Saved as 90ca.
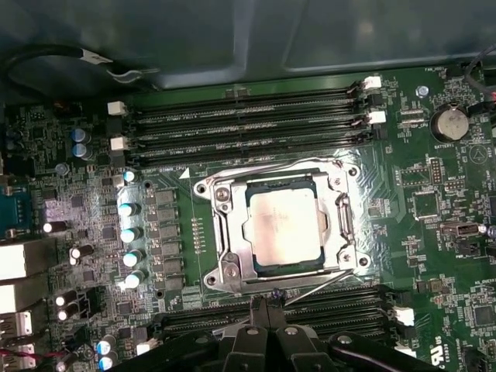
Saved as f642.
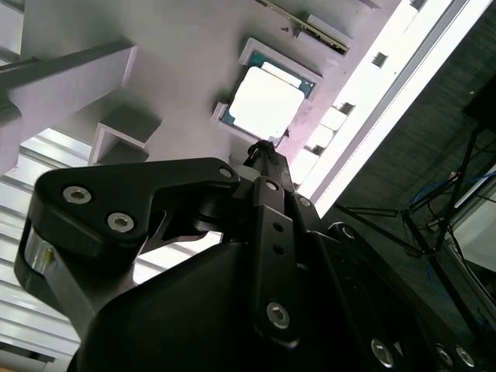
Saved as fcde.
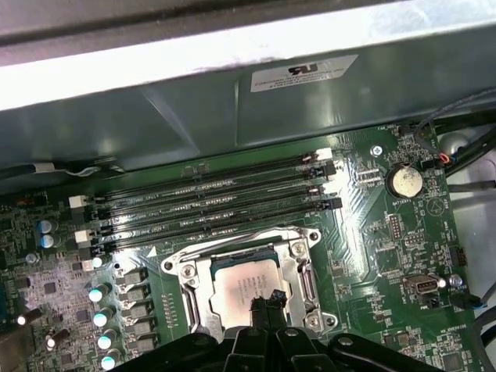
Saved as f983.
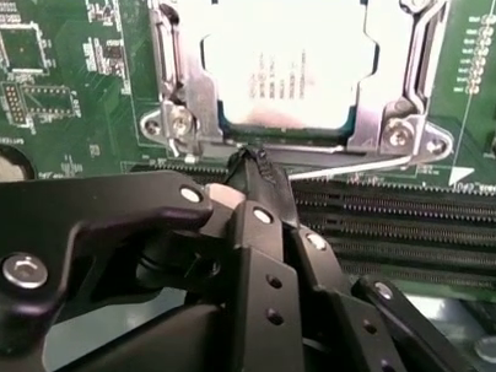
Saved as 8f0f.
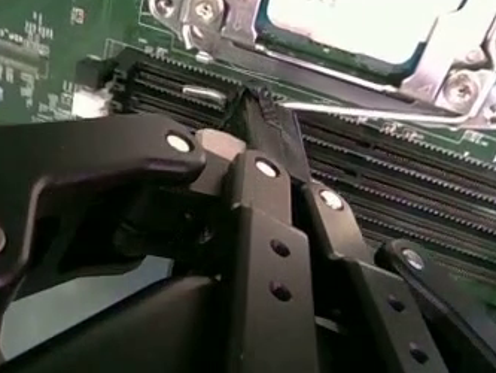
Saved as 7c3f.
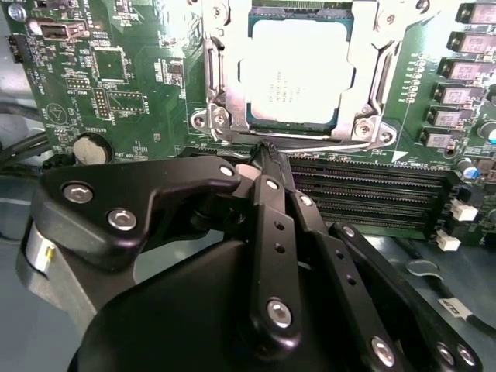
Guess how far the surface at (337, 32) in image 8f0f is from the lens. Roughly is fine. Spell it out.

six inches

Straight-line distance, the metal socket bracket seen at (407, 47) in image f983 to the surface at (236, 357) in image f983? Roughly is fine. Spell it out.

four inches

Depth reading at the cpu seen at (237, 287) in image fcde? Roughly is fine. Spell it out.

eight inches

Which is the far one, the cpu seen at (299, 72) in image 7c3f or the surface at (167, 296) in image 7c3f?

the cpu seen at (299, 72) in image 7c3f

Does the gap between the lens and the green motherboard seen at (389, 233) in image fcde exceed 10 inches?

no

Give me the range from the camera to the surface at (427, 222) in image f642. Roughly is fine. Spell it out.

forty-nine inches

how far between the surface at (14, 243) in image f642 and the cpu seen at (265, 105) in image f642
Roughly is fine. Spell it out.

twelve inches

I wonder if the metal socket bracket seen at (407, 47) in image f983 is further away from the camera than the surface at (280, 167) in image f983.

no

